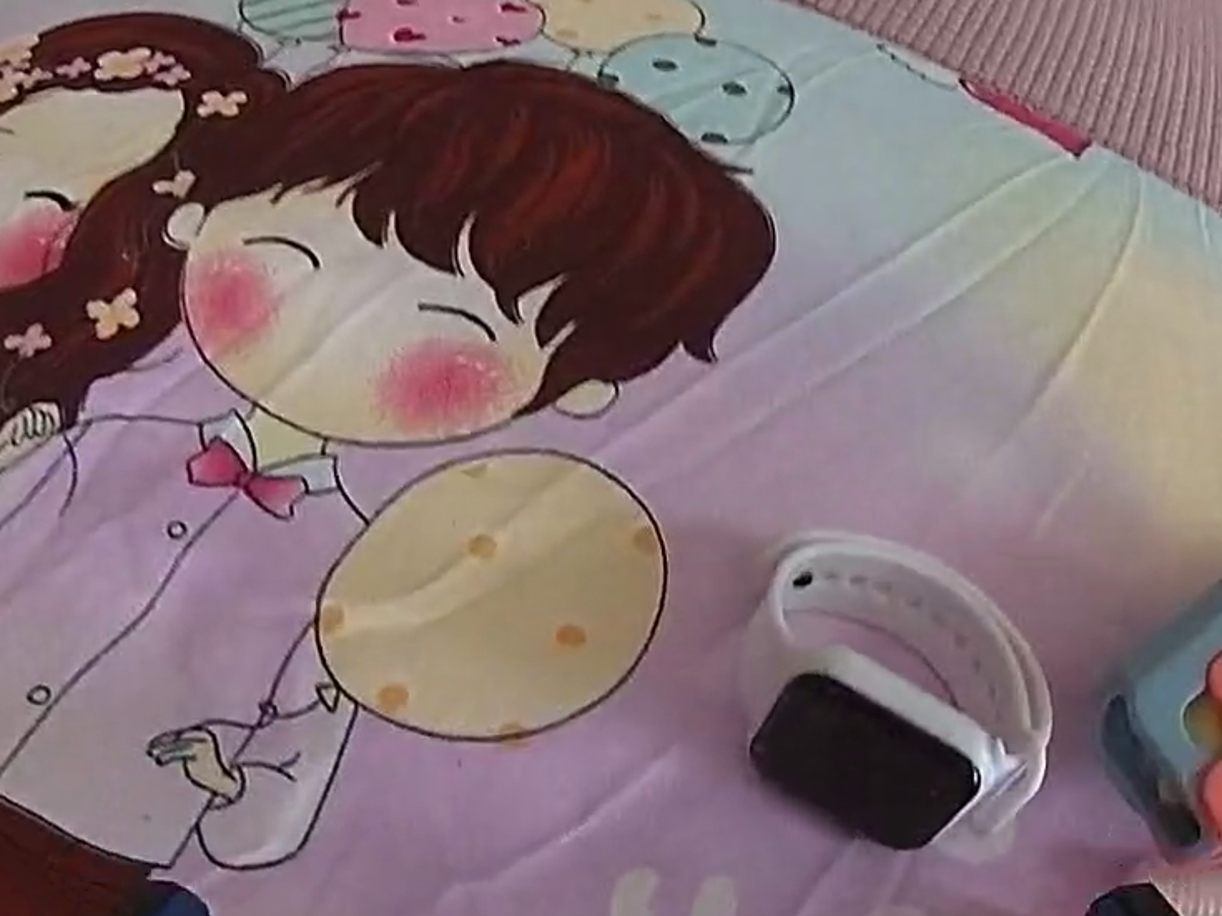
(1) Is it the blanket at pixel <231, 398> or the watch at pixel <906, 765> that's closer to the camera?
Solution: watch
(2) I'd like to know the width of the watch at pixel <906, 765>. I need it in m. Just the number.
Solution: 0.057
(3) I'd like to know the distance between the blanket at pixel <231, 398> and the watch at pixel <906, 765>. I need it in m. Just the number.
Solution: 0.156
